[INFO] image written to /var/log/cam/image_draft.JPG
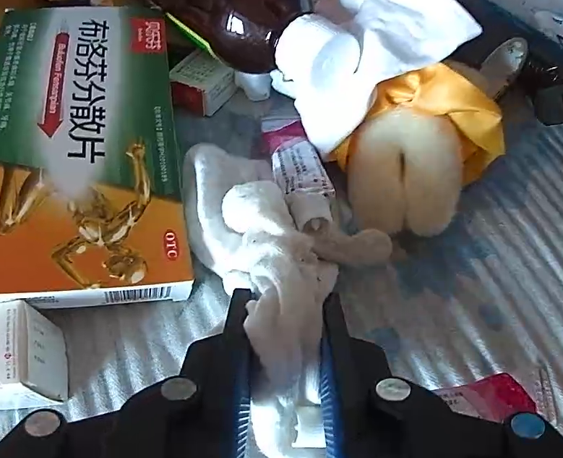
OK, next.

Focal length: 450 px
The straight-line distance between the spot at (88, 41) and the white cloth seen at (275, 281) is 5.5 in.
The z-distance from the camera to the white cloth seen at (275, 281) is 4.8 in.
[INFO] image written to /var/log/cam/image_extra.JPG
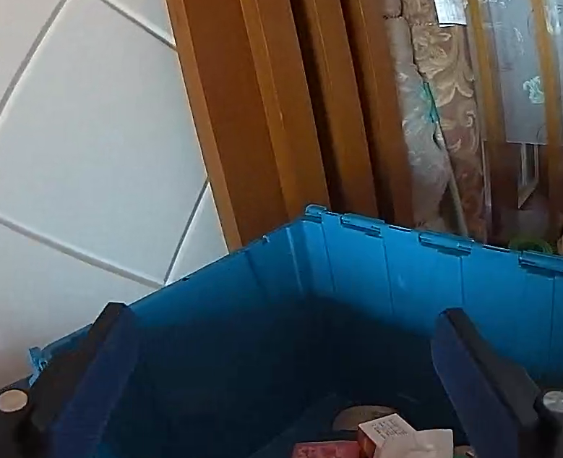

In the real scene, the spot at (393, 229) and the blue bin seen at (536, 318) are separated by 7.3 in, point to point.
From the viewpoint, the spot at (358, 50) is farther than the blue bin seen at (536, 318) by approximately 21.1 in.
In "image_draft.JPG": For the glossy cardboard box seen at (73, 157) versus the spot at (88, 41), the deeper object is the spot at (88, 41).
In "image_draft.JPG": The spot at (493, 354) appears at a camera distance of 5.6 in.
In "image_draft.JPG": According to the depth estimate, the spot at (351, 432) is 2.8 in from the camera.
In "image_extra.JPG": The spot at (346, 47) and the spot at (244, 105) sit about 10.6 in from each other.
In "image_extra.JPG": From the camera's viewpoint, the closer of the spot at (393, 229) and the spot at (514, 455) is the spot at (514, 455).
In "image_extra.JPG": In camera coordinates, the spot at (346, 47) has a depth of 33.7 in.
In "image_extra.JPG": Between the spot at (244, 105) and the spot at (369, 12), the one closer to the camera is the spot at (244, 105).
